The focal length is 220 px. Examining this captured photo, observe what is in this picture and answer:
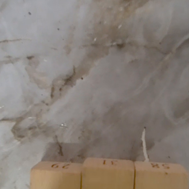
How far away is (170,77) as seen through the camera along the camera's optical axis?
0.370ft

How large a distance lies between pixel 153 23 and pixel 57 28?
4.9 centimetres

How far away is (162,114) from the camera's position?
0.11 meters

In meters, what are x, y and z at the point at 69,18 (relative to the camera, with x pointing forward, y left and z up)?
(0.119, 0.013, 0.036)

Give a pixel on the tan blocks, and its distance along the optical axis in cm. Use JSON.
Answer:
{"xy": [108, 184], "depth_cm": 10.1}

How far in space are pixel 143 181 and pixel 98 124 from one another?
3.5 centimetres

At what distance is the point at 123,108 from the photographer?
115 millimetres

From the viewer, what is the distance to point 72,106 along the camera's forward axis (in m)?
0.12

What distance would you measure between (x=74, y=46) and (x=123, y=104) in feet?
0.12

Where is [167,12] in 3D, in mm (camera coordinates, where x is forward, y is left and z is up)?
(113, -37, 37)

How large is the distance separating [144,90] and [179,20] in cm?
3.6

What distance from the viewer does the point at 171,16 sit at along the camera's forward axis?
0.370 feet

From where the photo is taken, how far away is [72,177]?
0.10 meters

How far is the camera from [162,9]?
0.372 ft

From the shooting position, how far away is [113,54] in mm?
116
